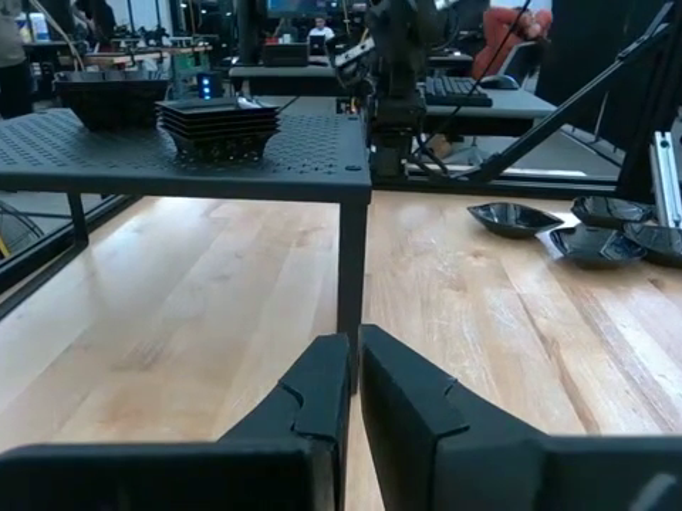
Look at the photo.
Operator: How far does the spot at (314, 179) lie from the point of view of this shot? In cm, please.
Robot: 25.2 centimetres or so.
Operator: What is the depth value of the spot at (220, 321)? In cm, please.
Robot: 40.9 centimetres or so.
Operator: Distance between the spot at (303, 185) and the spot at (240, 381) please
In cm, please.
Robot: Around 16.8 centimetres.
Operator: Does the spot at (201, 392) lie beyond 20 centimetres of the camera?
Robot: Yes.
